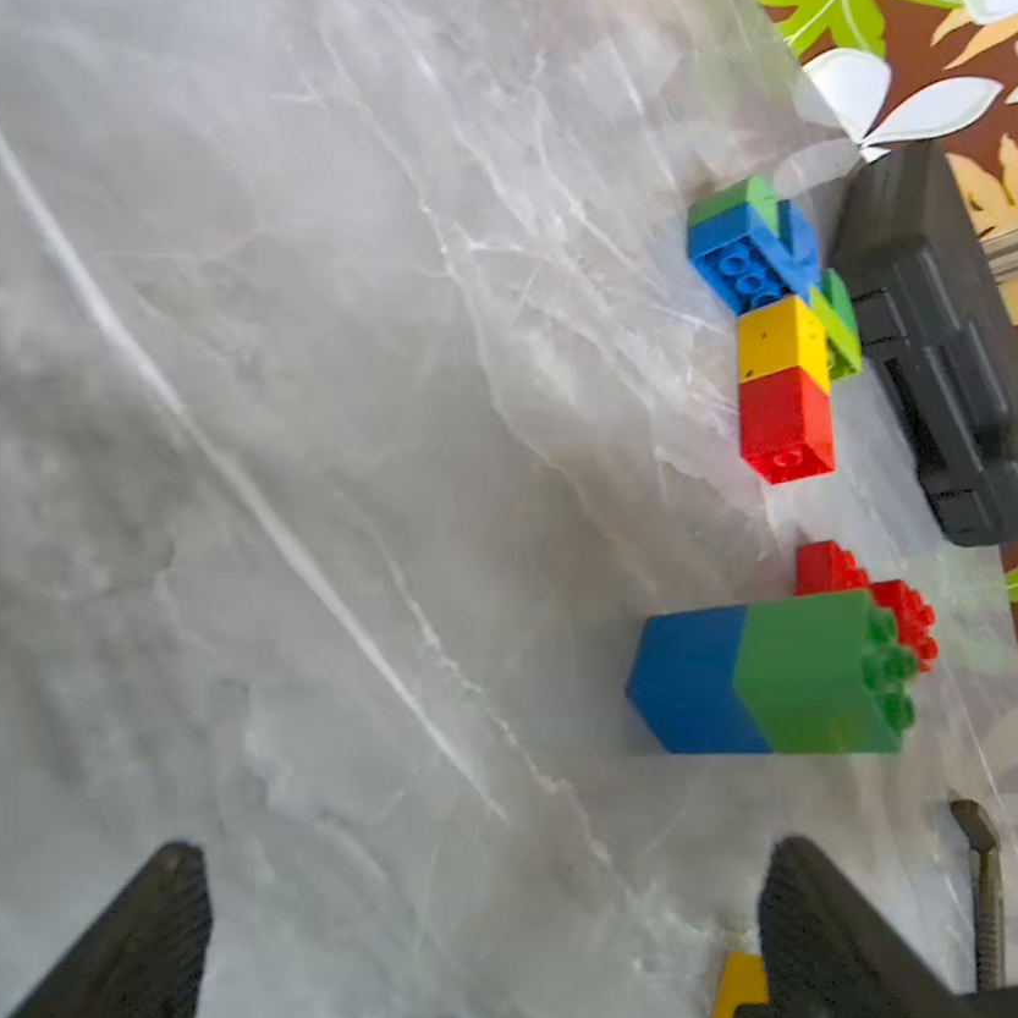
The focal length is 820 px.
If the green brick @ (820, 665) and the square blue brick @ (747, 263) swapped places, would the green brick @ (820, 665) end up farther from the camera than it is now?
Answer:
yes
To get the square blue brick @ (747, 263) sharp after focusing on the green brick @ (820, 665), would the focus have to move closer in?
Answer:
no
